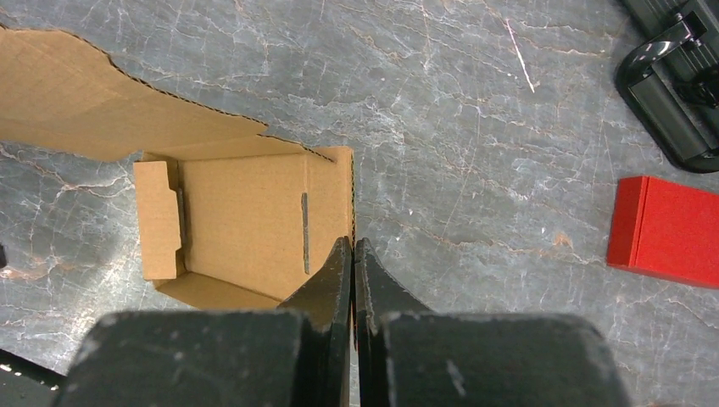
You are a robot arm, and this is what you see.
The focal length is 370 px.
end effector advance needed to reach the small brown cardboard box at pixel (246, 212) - 0.046m
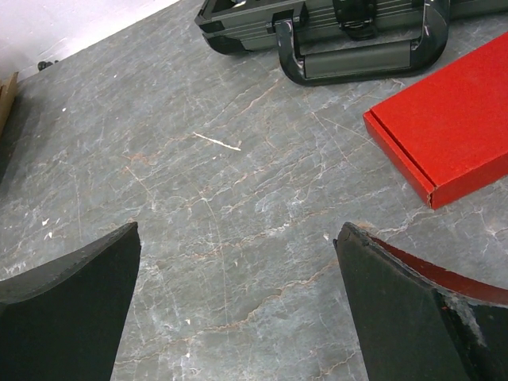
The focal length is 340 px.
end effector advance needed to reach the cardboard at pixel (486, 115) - 0.093m
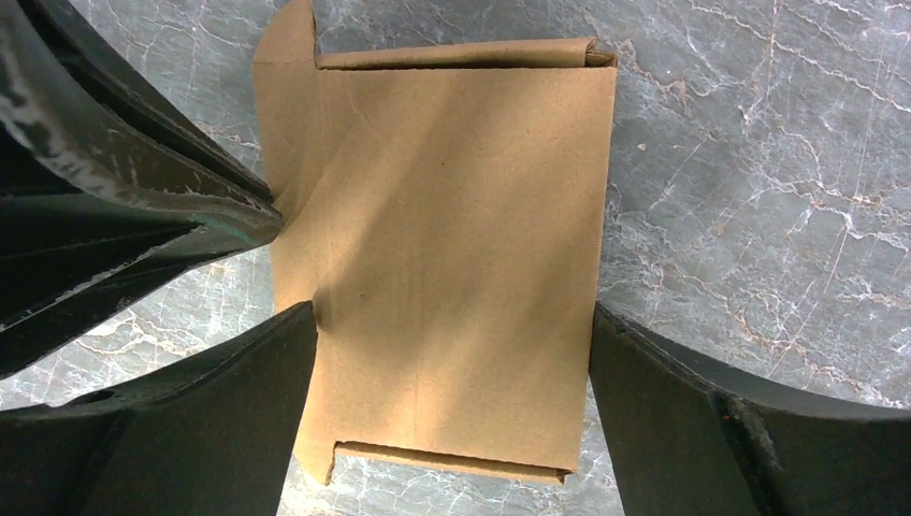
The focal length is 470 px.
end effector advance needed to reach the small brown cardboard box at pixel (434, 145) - 0.028m
